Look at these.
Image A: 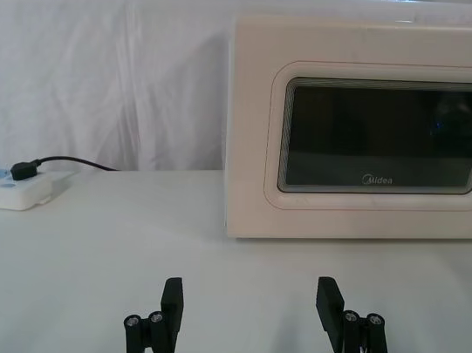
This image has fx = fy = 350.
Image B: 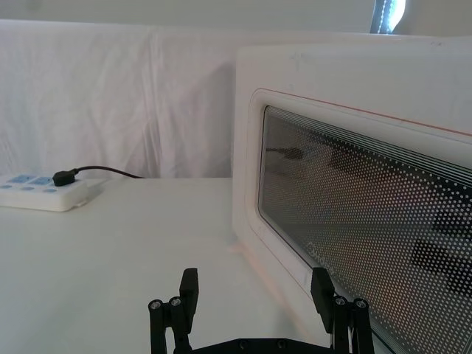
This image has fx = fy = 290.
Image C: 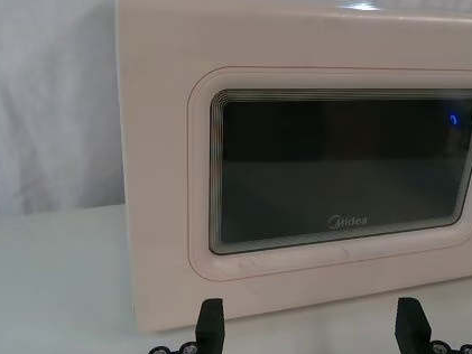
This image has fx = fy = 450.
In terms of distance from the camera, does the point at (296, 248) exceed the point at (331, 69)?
yep
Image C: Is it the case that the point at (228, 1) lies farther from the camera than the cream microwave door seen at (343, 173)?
nope
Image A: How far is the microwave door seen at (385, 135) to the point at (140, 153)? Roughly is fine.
18 inches
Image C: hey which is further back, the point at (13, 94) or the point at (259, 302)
the point at (13, 94)
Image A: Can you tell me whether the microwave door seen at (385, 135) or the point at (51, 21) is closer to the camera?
the microwave door seen at (385, 135)
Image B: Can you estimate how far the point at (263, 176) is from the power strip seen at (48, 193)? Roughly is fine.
14 inches
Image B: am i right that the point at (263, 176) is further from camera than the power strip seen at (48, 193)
nope
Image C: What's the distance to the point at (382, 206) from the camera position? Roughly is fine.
14 inches
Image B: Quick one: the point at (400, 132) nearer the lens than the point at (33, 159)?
yep
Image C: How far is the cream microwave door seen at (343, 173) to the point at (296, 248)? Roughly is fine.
3 inches
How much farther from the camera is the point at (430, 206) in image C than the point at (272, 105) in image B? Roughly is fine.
3 inches
